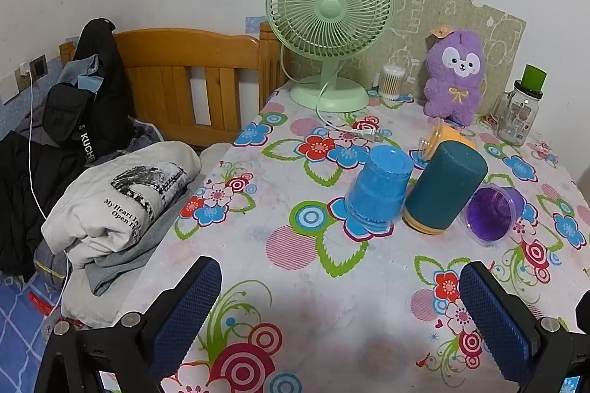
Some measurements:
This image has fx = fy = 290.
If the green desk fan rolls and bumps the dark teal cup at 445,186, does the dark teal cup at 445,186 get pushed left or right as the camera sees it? right
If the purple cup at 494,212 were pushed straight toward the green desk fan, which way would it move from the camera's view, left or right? left
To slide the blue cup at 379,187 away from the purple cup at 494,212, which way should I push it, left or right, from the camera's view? left
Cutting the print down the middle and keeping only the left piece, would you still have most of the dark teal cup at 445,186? no
